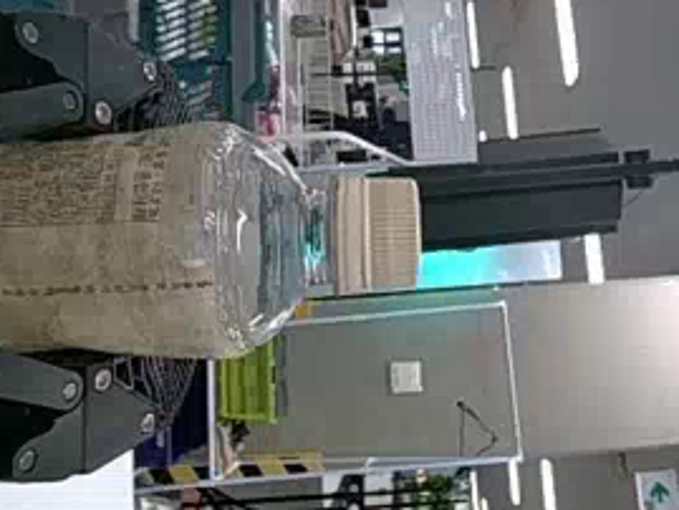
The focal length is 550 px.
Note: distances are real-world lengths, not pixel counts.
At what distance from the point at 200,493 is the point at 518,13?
17.632 ft

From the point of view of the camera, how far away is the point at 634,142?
3.357 metres

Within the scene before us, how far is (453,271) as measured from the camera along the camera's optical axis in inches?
91.40

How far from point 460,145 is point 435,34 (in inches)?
14.55

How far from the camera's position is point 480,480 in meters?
6.926

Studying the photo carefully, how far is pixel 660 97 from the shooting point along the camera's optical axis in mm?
2999

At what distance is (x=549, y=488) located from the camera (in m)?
5.557

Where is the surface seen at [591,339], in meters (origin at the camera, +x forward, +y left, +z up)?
(2.189, -1.050, -0.353)

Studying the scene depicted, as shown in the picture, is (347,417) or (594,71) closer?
(347,417)

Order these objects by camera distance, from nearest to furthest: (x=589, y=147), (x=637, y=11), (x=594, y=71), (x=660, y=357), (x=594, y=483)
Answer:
(x=589, y=147), (x=660, y=357), (x=637, y=11), (x=594, y=71), (x=594, y=483)

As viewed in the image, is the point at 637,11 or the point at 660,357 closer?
the point at 660,357

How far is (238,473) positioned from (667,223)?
2628mm

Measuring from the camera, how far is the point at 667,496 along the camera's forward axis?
2943mm

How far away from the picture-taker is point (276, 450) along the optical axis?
2.324 meters

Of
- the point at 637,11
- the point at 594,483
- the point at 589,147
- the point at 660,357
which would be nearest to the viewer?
the point at 589,147

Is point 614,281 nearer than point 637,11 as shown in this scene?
Yes

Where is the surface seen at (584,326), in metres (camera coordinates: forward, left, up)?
(2.198, -1.021, -0.301)

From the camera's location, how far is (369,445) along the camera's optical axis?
2263mm

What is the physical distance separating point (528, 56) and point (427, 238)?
4.744 m

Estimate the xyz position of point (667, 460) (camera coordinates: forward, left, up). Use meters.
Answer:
(3.044, -1.924, -1.211)

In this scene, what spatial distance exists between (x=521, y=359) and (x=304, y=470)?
3.263 ft

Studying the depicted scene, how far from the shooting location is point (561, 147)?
5.426 feet

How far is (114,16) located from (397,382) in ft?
6.827
